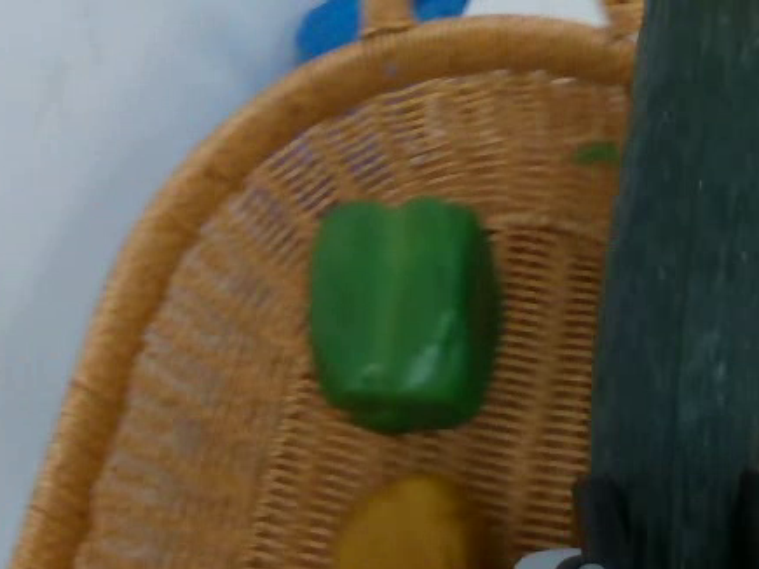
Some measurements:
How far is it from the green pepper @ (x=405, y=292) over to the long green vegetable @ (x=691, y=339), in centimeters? 17.8
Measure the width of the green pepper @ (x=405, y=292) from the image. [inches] 2.6
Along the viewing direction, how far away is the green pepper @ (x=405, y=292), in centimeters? 35.0
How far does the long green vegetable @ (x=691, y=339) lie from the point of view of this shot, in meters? 0.187
